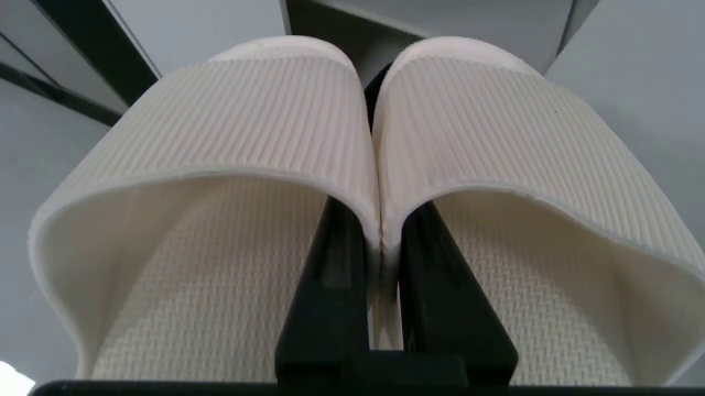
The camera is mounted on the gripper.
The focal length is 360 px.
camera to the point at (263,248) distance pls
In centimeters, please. 21.5
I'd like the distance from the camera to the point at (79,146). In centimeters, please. 105.1
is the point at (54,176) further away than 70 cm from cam yes
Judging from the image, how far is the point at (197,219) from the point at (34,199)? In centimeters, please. 109.2
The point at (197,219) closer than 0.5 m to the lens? yes
